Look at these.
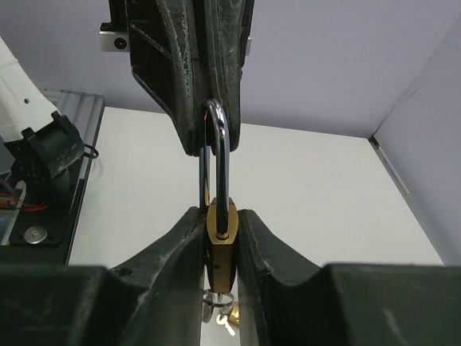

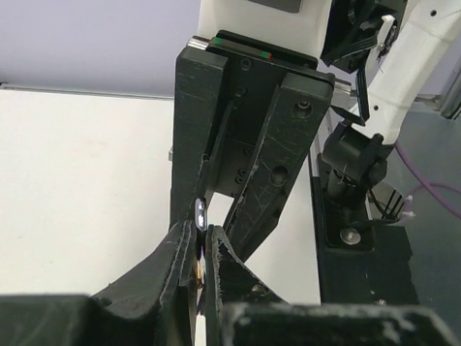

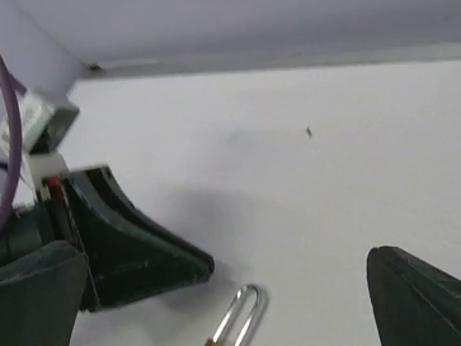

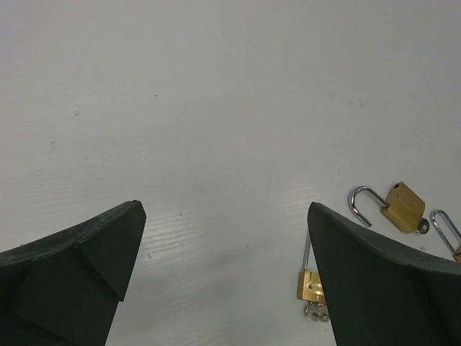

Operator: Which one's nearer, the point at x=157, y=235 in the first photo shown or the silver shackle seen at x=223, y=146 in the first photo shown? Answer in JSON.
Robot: {"answer": "silver shackle seen at x=223, y=146 in the first photo shown"}
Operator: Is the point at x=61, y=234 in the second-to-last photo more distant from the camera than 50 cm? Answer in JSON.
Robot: {"answer": false}
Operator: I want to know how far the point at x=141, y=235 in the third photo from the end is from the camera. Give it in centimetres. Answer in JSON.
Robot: {"answer_cm": 56.2}
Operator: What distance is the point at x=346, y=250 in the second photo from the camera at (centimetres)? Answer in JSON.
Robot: {"answer_cm": 56.1}
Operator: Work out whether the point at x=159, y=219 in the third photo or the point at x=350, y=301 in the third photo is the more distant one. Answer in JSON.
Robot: {"answer": "point at x=159, y=219 in the third photo"}
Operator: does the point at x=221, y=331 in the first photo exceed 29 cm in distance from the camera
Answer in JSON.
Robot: {"answer": true}
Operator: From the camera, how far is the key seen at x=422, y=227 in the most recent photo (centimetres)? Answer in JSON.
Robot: {"answer_cm": 32.9}
